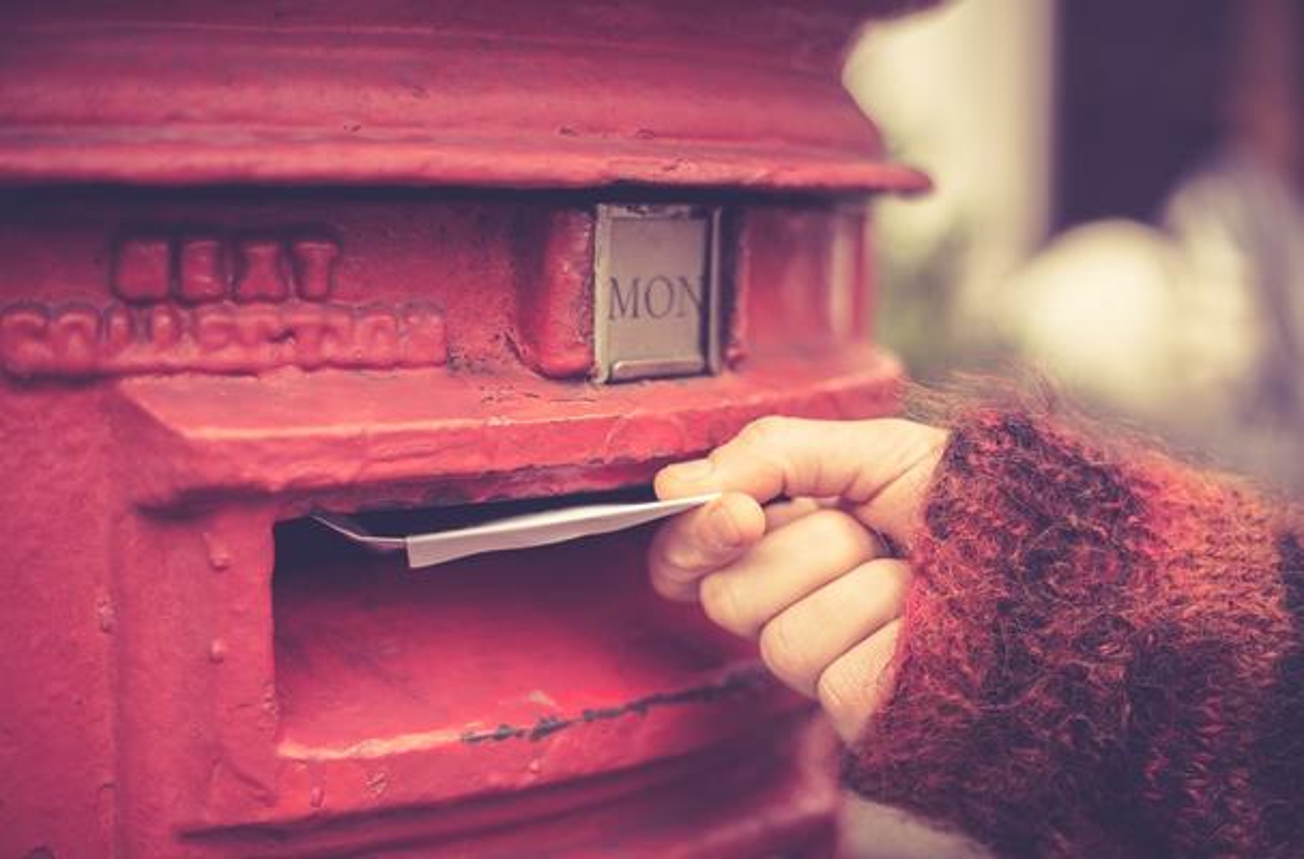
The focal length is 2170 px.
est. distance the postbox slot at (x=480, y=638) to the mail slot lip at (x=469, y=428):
3 inches
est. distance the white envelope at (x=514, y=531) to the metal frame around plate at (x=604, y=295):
3 inches
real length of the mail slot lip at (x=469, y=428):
9 inches
